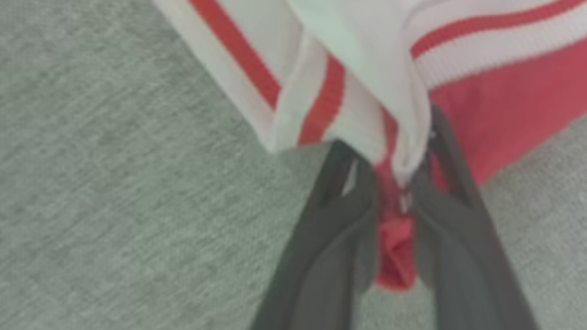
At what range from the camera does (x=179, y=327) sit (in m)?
0.137

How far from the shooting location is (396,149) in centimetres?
9.0

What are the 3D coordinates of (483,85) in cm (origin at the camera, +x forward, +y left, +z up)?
(10.5, -3.7, 1.6)

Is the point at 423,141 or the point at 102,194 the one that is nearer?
the point at 423,141

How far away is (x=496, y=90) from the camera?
106mm

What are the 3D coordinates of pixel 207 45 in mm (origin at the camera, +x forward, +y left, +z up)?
(108, 16, 23)

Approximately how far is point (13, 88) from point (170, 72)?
30 millimetres

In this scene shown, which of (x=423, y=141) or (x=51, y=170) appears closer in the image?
(x=423, y=141)

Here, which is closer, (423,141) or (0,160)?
(423,141)

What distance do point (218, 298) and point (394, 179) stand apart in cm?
6.2

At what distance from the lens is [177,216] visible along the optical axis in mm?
126

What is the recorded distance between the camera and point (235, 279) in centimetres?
13.2

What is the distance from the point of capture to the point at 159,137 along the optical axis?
120 millimetres

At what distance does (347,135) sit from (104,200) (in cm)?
5.7

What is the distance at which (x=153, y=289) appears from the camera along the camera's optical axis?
0.438 feet

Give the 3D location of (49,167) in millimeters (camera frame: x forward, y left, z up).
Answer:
(124, 47, 0)

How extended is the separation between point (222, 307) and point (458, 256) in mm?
77

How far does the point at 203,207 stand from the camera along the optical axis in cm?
12.5

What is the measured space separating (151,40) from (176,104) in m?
0.013

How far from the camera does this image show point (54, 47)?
115 mm
